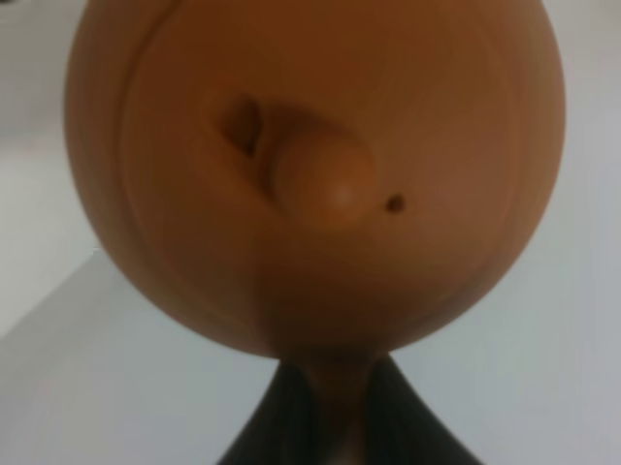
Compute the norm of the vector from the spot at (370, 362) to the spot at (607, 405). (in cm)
30.6 cm.
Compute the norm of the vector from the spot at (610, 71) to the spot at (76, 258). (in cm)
34.7 cm.
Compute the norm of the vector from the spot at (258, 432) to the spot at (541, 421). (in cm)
31.8 cm.
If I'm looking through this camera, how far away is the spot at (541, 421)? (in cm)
35.6 cm.
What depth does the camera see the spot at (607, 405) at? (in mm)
354 mm.
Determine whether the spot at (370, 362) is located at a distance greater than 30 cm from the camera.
No.
